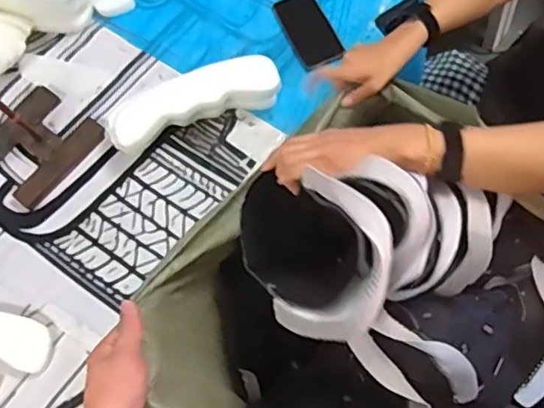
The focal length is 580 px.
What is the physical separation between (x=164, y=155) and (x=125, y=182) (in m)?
0.074

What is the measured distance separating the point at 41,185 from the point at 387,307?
616mm

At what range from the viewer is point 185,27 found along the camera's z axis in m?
1.074

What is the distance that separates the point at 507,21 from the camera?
1.739 m

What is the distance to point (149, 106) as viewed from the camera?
36.34 inches

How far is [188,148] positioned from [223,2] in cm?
30.6

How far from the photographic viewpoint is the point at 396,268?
559mm

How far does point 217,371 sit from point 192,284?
0.367 feet

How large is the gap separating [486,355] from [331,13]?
659 millimetres

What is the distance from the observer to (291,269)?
0.751m

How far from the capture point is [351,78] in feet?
2.769

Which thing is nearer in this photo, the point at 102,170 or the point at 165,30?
the point at 102,170

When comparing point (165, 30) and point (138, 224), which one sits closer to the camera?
point (138, 224)

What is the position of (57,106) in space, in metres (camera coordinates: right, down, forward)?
(-0.359, -0.166, 1.034)

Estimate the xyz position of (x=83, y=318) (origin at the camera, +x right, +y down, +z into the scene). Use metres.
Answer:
(-0.271, 0.167, 0.891)

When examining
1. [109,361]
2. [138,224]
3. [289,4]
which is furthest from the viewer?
[289,4]

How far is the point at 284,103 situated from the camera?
0.970 meters

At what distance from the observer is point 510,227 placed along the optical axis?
74.9cm

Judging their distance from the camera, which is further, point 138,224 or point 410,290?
point 138,224

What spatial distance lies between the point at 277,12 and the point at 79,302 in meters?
0.590

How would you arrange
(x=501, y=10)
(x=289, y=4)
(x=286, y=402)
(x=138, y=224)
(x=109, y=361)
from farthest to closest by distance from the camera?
(x=501, y=10), (x=289, y=4), (x=138, y=224), (x=286, y=402), (x=109, y=361)

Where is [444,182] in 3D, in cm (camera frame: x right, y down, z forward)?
(19.3, -2.4, 63.5)

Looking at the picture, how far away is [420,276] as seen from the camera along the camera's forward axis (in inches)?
23.42
